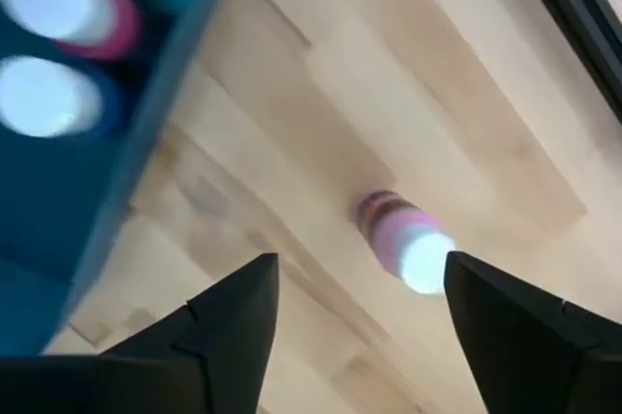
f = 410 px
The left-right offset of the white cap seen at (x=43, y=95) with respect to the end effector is 11 cm to the left.
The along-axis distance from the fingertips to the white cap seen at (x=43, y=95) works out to 5 cm.
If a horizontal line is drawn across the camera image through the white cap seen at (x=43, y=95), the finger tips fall below it.
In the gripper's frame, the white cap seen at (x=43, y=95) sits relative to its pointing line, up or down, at 4 cm up.
